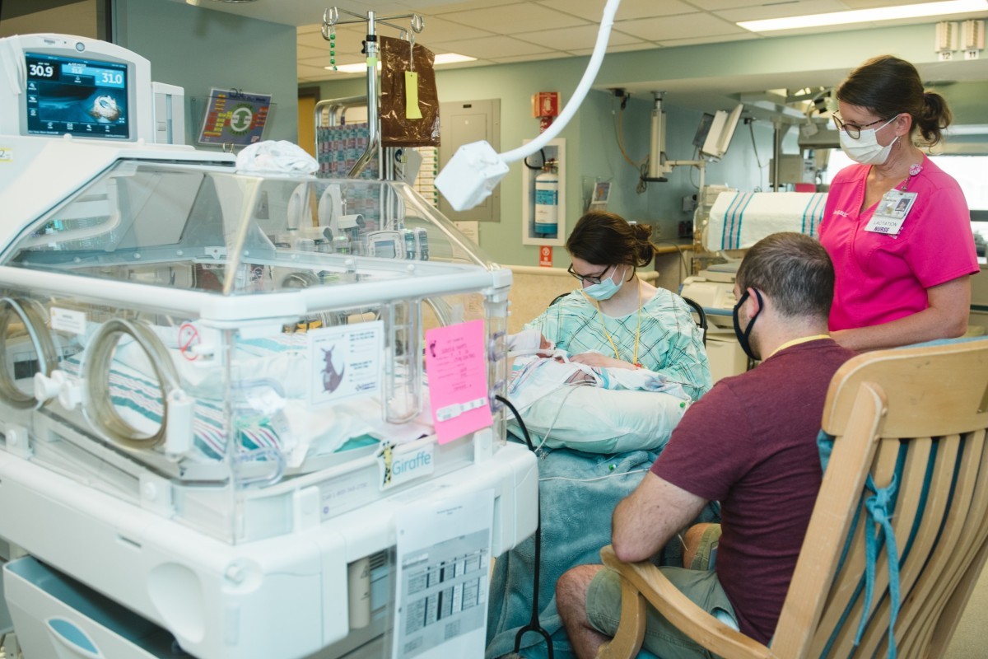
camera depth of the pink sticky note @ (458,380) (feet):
8
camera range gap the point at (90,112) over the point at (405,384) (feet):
2
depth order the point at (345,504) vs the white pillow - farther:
white pillow
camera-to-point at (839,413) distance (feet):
8
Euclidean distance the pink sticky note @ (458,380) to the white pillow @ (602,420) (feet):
2
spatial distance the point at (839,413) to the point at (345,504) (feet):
3
